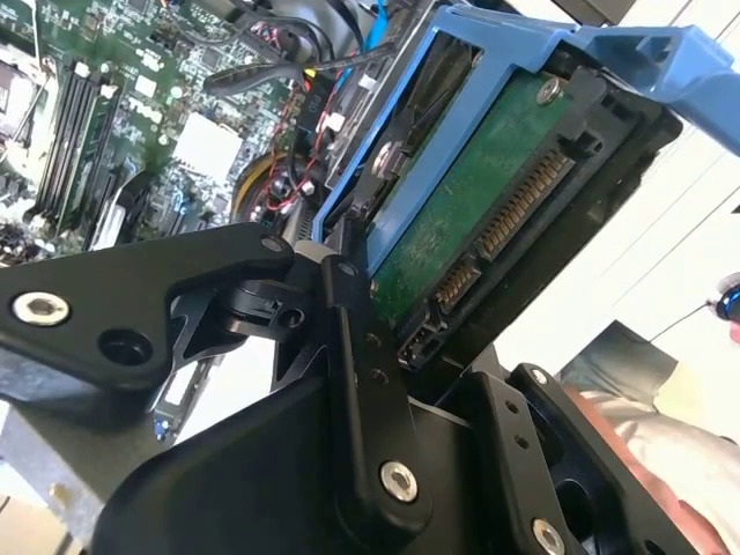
By my estimate, the spot at (341,248) is 6 inches from the camera.
In terms of distance to the camera, between the spot at (318,402) and the spot at (182,74) the larger belongs to the spot at (182,74).
Comparing the spot at (648,315) with the spot at (515,162), the object at greater depth is the spot at (648,315).
The spot at (389,147) has a depth from the camera of 7 inches.
Taking depth into account, the spot at (182,74) and the spot at (56,436) are 14 inches apart.
distance from the spot at (389,147) to the spot at (318,402) is roughly 5 inches
